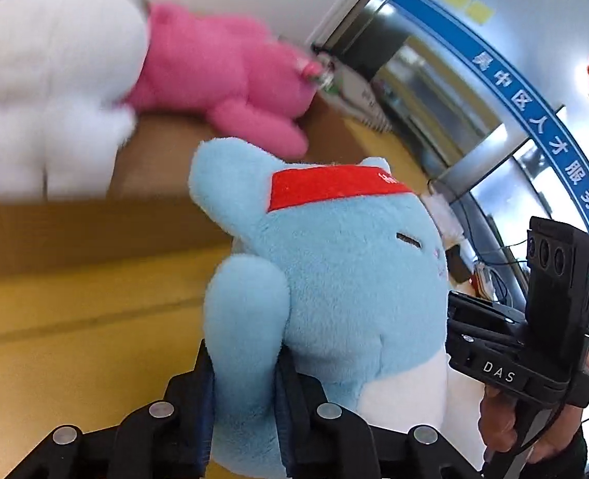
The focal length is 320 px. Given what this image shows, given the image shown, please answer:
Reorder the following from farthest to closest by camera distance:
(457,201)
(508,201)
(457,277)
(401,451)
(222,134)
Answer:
1. (457,201)
2. (508,201)
3. (457,277)
4. (222,134)
5. (401,451)

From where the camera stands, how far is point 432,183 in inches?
33.46

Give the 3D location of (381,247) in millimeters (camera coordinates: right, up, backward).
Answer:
(31, -3, -110)

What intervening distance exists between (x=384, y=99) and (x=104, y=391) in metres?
1.06

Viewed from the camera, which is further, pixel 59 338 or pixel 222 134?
pixel 222 134

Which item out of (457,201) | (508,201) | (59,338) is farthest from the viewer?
(457,201)

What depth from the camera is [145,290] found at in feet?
0.70

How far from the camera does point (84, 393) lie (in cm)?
14.7

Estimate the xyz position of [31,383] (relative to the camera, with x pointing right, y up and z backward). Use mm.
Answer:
(-154, -85, -128)

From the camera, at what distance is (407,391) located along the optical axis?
0.10 m

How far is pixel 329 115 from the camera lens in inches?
16.86

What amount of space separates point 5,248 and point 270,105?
329mm

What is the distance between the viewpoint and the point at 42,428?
117 mm

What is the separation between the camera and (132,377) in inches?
6.80

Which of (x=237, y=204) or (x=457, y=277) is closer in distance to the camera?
(x=237, y=204)

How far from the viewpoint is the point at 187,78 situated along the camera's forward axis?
28.4 centimetres

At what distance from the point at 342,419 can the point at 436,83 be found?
1003 mm

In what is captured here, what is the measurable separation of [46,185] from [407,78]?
39.81 inches

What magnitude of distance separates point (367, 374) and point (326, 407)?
28 mm

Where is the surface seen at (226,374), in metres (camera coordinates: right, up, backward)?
(-0.020, -0.042, -0.092)

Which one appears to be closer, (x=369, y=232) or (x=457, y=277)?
(x=369, y=232)

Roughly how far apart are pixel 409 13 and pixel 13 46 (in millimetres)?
1092

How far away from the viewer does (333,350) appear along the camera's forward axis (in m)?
0.10
